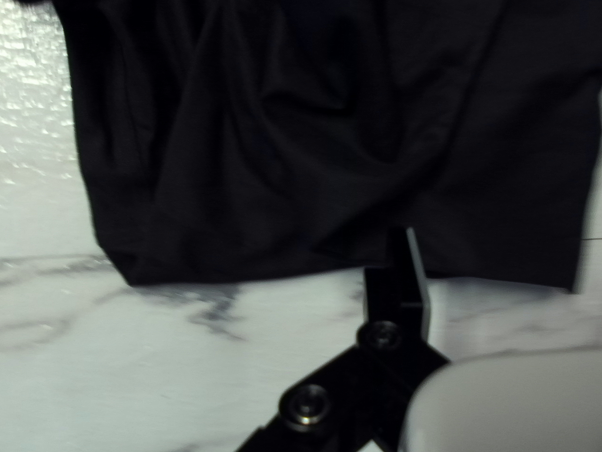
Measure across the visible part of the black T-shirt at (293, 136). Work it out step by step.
Real size ≈ 27.8 cm
Edges: (76, 136), (600, 136)
Size in the image = 600 - 76 = 524 px
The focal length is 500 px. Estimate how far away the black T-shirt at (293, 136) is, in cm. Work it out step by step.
Distance from the camera = focal length × real size / size in the image = 500 × 27.8 / 524 = 26.5 cm
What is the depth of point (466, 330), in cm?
30.8
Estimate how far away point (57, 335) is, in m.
0.278
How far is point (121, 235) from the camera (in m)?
0.263
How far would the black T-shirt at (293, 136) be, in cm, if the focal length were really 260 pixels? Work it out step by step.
Distance from the camera = focal length × real size / size in the image = 260 × 27.8 / 524 = 13.8 cm
